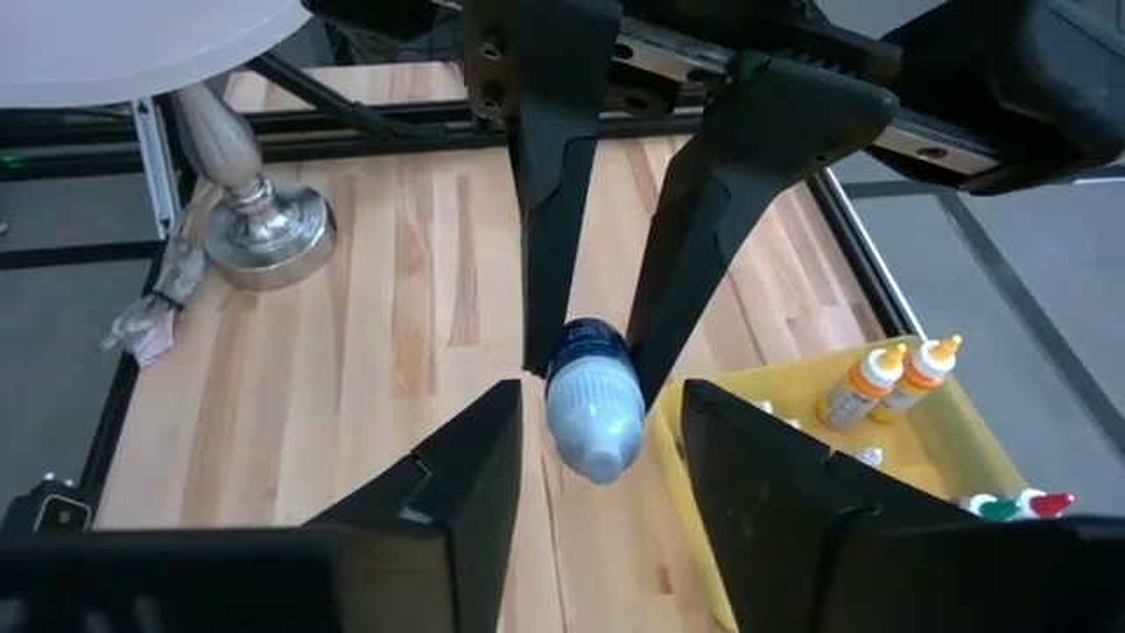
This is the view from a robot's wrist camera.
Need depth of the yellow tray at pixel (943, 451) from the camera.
roughly 19.7 inches
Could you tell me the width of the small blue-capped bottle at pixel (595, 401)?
roughly 0.7 inches
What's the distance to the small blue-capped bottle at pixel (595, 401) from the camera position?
roughly 3.8 inches
